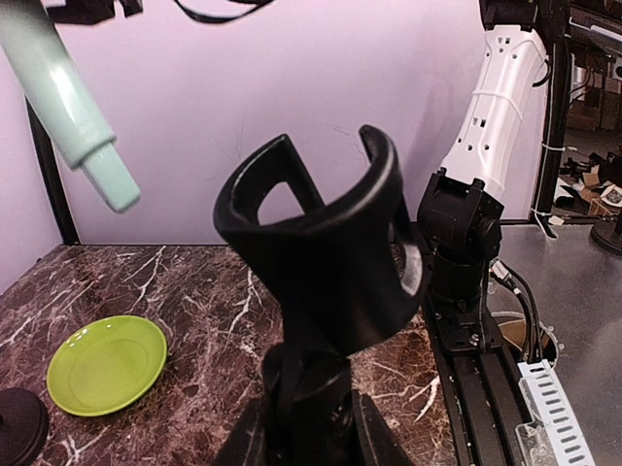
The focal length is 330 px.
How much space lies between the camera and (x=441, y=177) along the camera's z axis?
320 millimetres

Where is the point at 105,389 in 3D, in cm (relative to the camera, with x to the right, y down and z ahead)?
(-20.3, 16.0, 27.7)

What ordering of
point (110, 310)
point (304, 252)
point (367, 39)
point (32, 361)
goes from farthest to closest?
point (367, 39) > point (110, 310) > point (32, 361) > point (304, 252)

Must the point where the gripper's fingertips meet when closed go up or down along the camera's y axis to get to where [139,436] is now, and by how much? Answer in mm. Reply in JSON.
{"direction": "down", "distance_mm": 129}

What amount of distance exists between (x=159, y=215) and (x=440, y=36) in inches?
23.90

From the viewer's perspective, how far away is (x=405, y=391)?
0.274 metres

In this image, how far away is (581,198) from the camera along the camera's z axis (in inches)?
92.32

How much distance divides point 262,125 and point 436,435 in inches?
19.46

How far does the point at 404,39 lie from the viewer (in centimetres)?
44.1

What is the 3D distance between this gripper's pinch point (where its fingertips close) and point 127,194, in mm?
137

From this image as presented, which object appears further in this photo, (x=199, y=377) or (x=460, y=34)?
(x=460, y=34)

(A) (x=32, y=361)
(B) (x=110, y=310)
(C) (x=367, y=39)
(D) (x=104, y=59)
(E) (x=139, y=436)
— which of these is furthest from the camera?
(D) (x=104, y=59)

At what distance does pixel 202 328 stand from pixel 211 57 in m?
0.419

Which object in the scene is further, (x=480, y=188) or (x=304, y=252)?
(x=480, y=188)

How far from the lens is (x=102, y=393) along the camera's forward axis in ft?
0.894

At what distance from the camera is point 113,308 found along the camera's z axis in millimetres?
408

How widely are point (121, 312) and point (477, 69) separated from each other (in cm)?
65.2

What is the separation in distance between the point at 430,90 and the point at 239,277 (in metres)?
0.414

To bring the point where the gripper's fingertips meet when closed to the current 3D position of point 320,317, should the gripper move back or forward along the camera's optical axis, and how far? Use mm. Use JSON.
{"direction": "back", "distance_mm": 22}

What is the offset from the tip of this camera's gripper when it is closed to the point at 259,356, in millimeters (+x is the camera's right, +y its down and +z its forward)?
(-48, 74, 238)

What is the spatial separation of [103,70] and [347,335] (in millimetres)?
667

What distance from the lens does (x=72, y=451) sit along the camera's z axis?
211 millimetres

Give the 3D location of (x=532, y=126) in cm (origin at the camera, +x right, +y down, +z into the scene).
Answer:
(40.7, -19.1, 47.3)

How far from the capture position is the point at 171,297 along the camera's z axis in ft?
1.405

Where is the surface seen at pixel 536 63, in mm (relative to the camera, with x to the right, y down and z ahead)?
(247, -180, 258)

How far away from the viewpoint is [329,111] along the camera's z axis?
508mm

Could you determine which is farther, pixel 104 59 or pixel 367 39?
pixel 104 59
